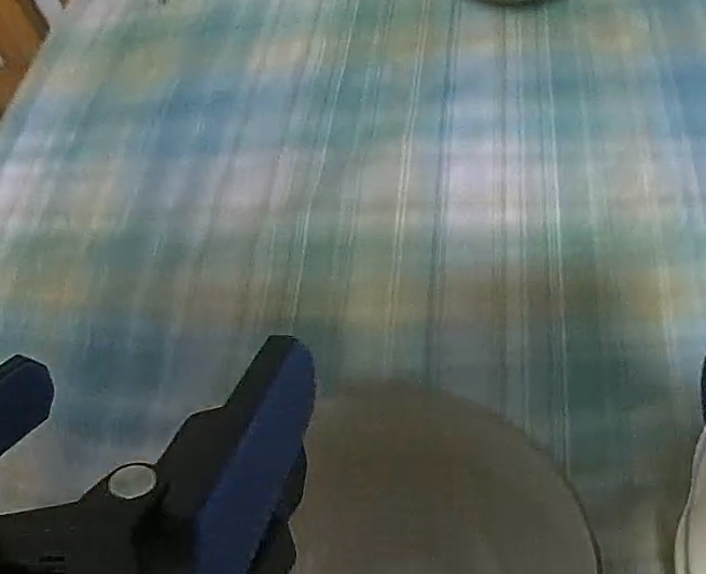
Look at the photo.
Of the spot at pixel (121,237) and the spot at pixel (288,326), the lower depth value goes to the spot at pixel (288,326).
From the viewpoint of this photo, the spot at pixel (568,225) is 31.6 centimetres away.
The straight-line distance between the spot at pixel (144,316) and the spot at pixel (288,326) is 8.4 centimetres.
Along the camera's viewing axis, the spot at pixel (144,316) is 34.9 centimetres out.
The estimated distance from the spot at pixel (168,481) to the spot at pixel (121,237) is 31.6 centimetres.
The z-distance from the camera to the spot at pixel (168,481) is 8.9 centimetres.
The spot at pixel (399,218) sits 34.0 centimetres from the camera.
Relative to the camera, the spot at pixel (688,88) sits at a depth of 33.6 centimetres.
